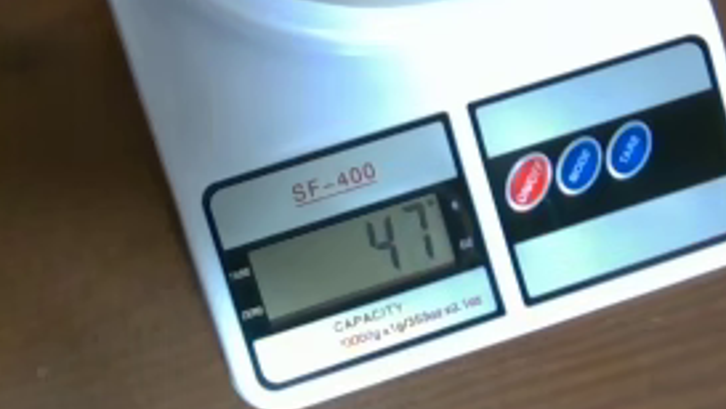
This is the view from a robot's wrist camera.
- The surface at x=498, y=200: less than 30 centimetres from camera? Write 1 for yes and 0 for no.
- 1
- Under 30 centimetres from the camera, the surface at x=126, y=314? Write 1 for yes and 0 for no.
- 1
- Along the viewing direction, how far away is the surface at x=259, y=197? No need to be exact. Spell it out.
- twenty-two centimetres
